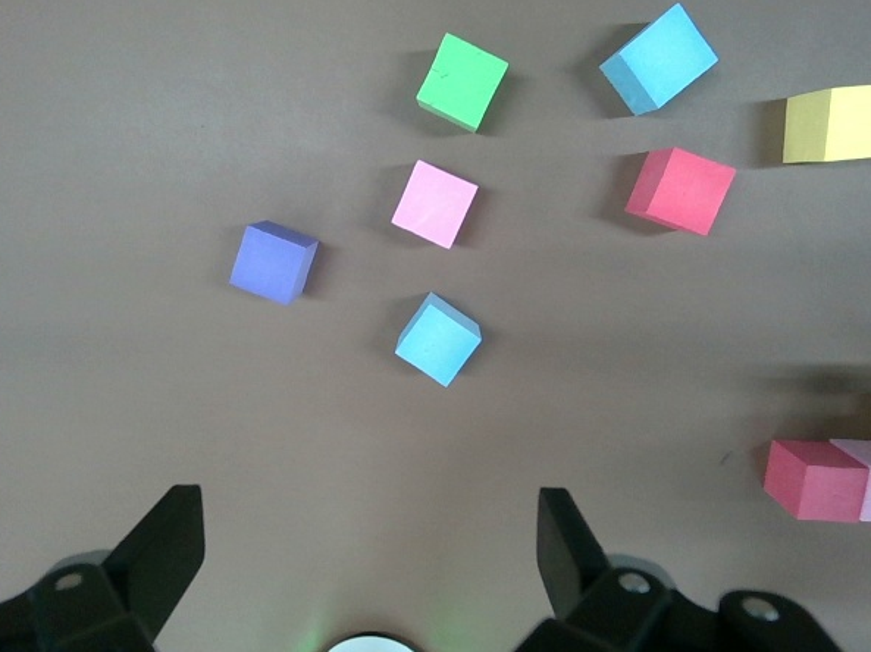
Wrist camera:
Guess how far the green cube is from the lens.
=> 488 mm
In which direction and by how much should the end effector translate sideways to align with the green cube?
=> right 61 mm
